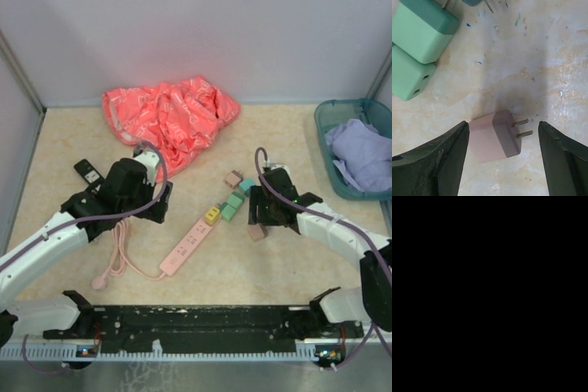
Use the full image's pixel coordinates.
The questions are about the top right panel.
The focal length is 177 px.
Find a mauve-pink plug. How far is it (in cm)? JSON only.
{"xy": [495, 136], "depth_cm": 15.9}
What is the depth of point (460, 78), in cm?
17.4
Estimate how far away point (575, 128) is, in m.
0.179
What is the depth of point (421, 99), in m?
0.185
